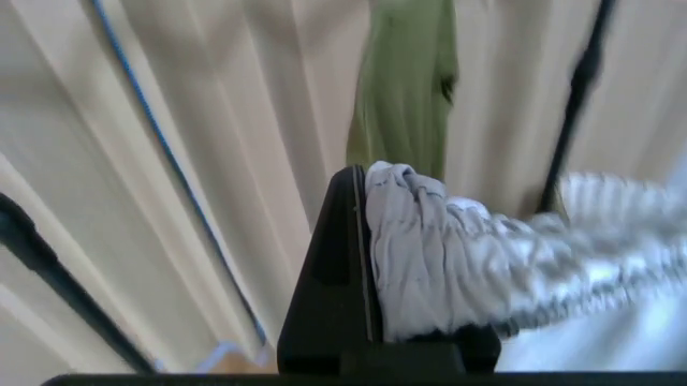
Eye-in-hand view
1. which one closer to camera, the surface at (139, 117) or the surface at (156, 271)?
The surface at (139, 117).
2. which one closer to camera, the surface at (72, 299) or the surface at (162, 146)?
The surface at (72, 299).
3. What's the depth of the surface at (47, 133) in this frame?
20.7 inches.
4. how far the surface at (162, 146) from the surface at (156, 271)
12.7 inches.
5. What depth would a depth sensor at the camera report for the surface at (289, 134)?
23.9 inches.
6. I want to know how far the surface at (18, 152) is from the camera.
20.3 inches.
